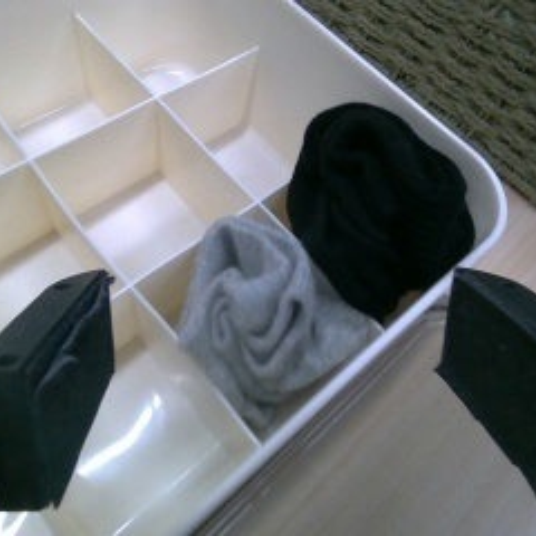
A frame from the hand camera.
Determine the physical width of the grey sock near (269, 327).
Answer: About 57 mm
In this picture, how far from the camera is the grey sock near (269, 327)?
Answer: About 138 mm
